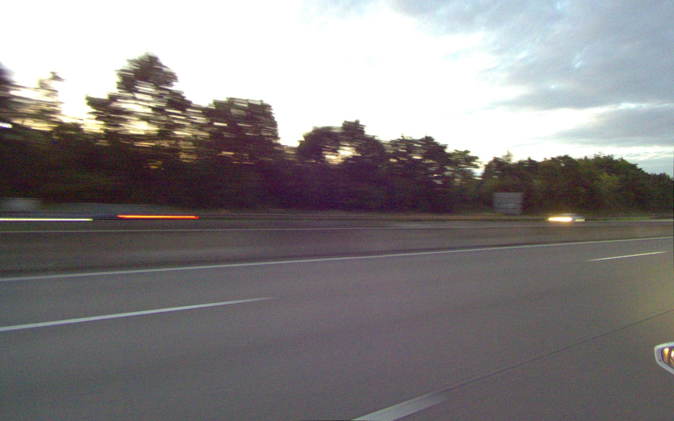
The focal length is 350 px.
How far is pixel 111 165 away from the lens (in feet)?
103

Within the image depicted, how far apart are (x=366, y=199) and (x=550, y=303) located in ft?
127

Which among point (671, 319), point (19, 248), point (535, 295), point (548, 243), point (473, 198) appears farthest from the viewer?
point (473, 198)

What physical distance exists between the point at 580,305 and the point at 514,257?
6.12m

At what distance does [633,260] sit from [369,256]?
29.1 ft

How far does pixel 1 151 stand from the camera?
27.4 metres

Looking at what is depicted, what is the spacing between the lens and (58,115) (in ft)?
93.3

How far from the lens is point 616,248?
15.6 meters

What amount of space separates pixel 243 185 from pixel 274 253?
1057 inches

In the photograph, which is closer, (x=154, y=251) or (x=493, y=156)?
(x=154, y=251)

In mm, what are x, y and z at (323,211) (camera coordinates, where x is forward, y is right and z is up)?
(40417, -1888, 134)

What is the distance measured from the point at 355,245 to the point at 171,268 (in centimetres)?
571

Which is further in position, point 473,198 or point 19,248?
point 473,198

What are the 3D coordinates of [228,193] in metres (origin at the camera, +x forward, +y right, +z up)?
(34.65, -11.11, 1.93)

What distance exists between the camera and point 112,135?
31121 millimetres

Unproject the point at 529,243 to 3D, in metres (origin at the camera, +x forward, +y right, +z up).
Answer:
(16.88, 9.30, -1.44)

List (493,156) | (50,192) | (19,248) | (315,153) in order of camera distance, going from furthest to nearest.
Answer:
1. (493,156)
2. (315,153)
3. (50,192)
4. (19,248)

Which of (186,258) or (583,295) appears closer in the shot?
(583,295)

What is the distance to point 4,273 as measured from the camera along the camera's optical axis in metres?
7.04

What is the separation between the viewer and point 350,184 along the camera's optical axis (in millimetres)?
42310

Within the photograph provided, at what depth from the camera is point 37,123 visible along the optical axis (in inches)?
1247

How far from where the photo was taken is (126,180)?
32.7 metres

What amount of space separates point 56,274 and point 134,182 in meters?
28.9
